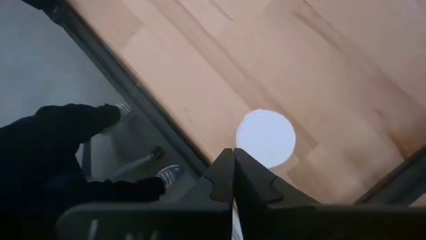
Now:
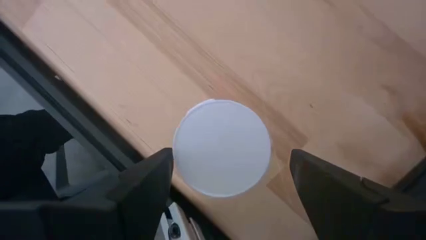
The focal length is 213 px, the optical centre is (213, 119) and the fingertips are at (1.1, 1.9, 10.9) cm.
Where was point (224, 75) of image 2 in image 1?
[261, 93]
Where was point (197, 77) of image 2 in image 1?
[242, 93]
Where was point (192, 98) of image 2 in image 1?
[238, 107]
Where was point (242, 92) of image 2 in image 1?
[273, 106]
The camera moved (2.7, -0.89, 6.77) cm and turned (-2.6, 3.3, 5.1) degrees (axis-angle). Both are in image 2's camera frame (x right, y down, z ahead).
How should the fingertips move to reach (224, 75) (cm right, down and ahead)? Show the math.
Same point in image 1: (261, 93)
Lens distortion: small
Corrected for the turn = (261, 93) rotated by (2.6, -3.3, -5.1) degrees = (246, 80)
Disparity in x = 246 − 224 = 22 px
Pixels from centre = 246 − 213 = 33 px
Depth = (focal length × move right − pixels from centre × move ahead) / disparity = (213 × 2.7 − 33 × 6.77) / 22 = (575.1 − 223.41) / 22 = 351.69 / 22 = 16.0 cm
Right of the camera = (x − centre x) × depth / focal length = (224 − 213) × 16.0 / 213 = 0.8 cm
Down from the camera = (y − centre y) × depth / focal length = (75 − 119) × 16.0 / 213 = -3.3 cm
Offset = (right, down, depth) − fingertips = (0.8, -3.3, 16.0) − (1.1, 1.9, 10.9) = (-0.3, -5.2, 5.1) cm
Between the fingers? no
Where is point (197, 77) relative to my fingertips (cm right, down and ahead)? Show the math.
Same point in image 1: (242, 93)
Lens distortion: small
Corrected for the turn = (242, 93) rotated by (2.6, -3.3, -5.1) degrees = (227, 81)
Disparity in x = 227 − 197 = 30 px
Pixels from centre = 227 − 213 = 14 px
Depth = (focal length × move right − pixels from centre × move ahead) / disparity = (213 × 2.7 − 14 × 6.77) / 30 = (575.1 − 94.78) / 30 = 480.32 / 30 = 16.0 cm
Right of the camera = (x − centre x) × depth / focal length = (197 − 213) × 16.0 / 213 = -1.2 cm
Down from the camera = (y − centre y) × depth / focal length = (77 − 119) × 16.0 / 213 = -3.2 cm
Offset = (right, down, depth) − fingertips = (-1.2, -3.2, 16.0) − (1.1, 1.9, 10.9) = (-2.3, -5.1, 5.1) cm
Between the fingers? no
